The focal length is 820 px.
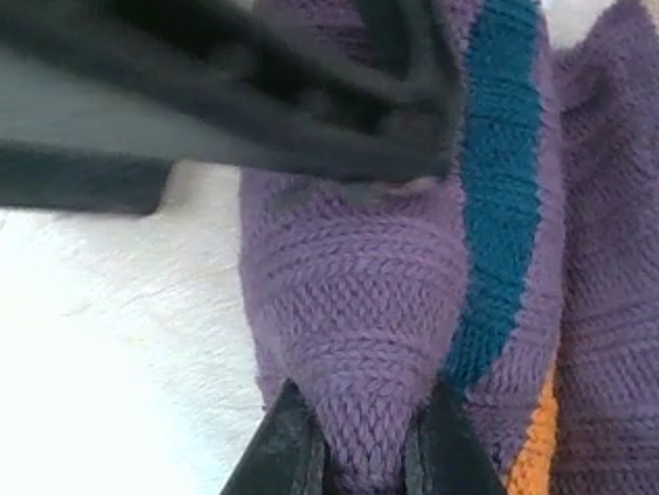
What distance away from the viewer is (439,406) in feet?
0.268

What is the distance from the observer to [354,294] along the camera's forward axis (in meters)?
0.083

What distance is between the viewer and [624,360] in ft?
0.345

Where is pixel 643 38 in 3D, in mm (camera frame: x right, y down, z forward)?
(45, -30, 112)

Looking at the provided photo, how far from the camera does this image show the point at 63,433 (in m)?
0.127

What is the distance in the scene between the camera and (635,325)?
4.13 inches

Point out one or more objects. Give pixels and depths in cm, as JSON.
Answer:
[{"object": "part-rolled purple knit sock", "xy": [381, 242], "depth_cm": 8.6}]

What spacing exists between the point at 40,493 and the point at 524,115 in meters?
0.088

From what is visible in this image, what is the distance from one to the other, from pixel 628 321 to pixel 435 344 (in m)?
0.034

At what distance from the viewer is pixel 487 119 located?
10.3 cm

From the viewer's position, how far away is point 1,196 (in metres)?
0.085

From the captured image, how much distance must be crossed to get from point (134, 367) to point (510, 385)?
6.1 centimetres

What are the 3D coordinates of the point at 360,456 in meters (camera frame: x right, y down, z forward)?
(0.003, 0.019, 0.078)

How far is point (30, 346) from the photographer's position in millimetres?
132

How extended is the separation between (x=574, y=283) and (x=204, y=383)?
5.6cm

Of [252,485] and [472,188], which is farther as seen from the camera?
[472,188]

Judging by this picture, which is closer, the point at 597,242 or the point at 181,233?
the point at 597,242

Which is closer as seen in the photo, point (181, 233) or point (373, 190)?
point (373, 190)
